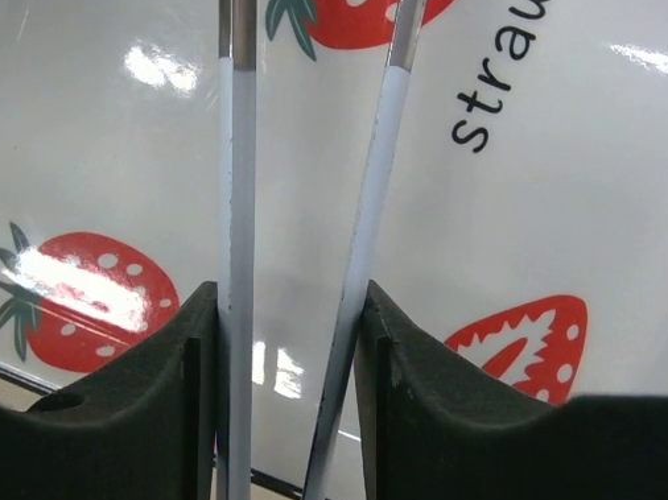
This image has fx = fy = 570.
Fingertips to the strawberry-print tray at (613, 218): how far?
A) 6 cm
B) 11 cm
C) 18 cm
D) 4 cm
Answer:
B) 11 cm
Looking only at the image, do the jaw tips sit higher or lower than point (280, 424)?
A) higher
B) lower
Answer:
A) higher
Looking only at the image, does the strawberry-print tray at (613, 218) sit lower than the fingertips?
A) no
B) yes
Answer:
A) no
